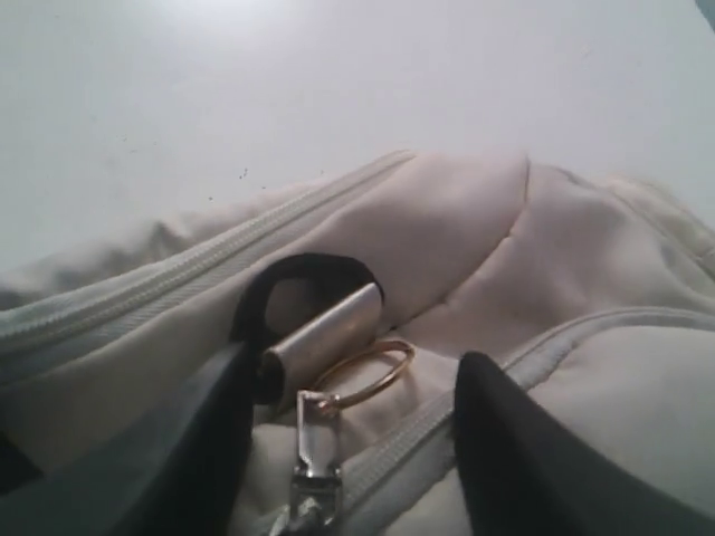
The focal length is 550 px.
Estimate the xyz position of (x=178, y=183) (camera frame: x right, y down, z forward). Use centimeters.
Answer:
(-11.3, -3.8, 35.0)

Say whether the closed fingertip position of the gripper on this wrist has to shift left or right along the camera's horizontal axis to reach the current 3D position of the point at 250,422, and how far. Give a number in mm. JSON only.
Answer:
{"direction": "left", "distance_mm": 22}

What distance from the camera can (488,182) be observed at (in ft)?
0.57

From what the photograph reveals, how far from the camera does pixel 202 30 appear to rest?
0.42 m

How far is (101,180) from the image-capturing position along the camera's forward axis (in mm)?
341

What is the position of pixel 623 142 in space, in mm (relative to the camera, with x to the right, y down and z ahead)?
(214, -82, 445)

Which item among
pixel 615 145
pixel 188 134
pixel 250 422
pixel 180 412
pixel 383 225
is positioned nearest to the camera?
pixel 180 412

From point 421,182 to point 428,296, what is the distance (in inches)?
1.39

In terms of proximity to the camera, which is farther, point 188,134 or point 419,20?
point 419,20

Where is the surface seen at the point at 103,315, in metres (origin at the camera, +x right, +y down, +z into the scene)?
(-0.060, 0.017, 0.131)

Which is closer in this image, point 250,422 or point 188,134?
point 250,422

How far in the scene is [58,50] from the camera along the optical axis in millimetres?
383

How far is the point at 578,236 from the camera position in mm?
167

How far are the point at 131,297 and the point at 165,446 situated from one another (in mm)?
66

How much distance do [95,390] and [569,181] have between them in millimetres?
149

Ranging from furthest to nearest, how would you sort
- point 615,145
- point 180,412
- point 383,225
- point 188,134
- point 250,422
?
point 615,145, point 188,134, point 383,225, point 250,422, point 180,412

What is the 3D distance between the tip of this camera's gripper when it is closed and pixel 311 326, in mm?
25

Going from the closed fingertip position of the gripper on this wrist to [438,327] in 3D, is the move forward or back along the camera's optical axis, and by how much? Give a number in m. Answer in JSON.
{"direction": "forward", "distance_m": 0.042}

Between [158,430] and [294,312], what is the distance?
0.07 m

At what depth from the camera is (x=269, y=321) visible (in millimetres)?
144

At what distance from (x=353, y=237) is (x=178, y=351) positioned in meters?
0.06

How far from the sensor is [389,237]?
0.528ft

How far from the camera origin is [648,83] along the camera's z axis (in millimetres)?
487

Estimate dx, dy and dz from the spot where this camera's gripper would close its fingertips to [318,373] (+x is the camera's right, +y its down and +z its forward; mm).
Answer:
(-9, 1, 18)

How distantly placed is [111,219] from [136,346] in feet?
0.72

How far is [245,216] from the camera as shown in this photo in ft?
0.53

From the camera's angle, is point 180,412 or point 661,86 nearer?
point 180,412
